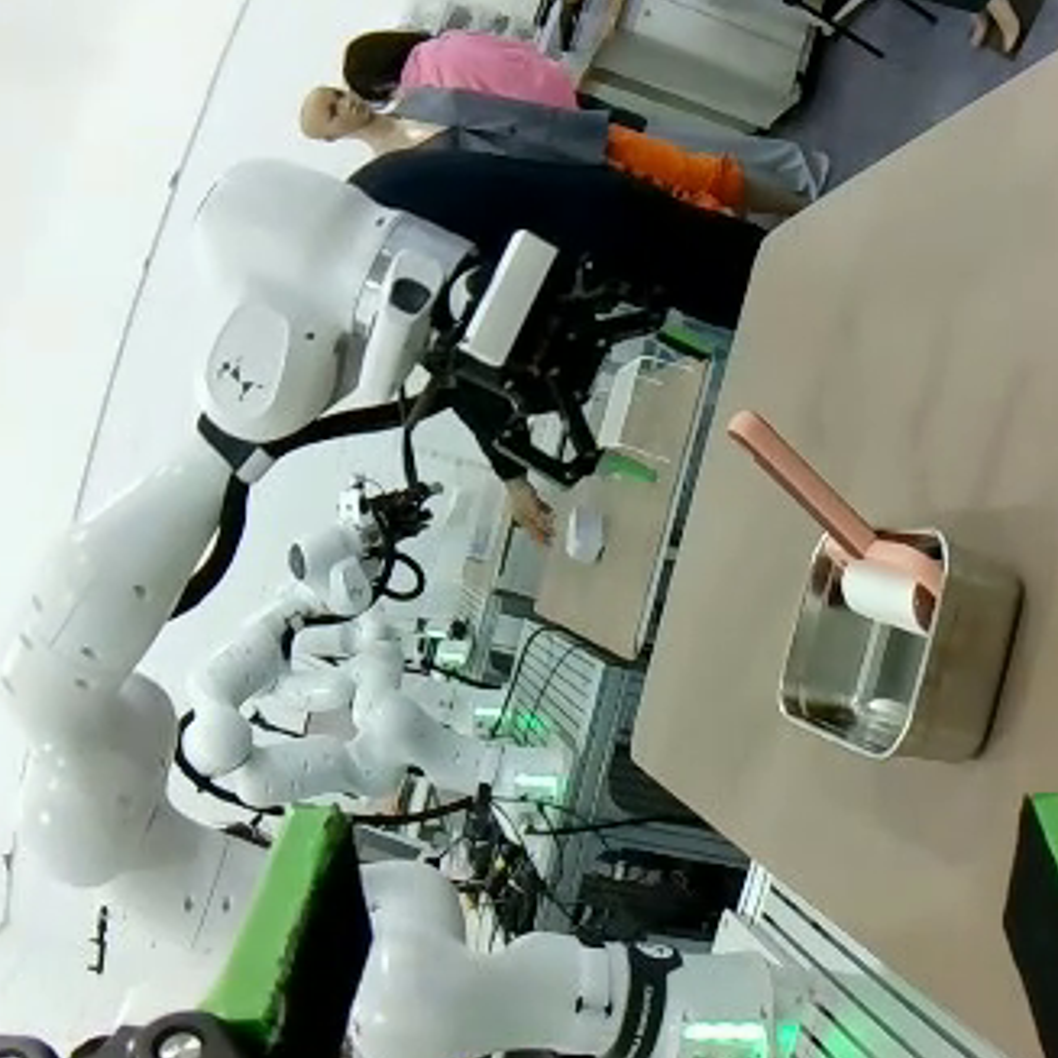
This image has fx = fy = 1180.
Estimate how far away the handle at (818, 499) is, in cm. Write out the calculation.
True span ≈ 11.0 cm
Edge pixels: (735, 416), (870, 551)
Span in pixels = √((870 − 735)² + (551 − 416)²) = 191 px
Depth = focal length × true span / span in pixels = 1180 × 11.0 / 191 = 68.0 cm
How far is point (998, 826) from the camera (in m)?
0.579
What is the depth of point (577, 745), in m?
2.131
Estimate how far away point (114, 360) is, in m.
3.663
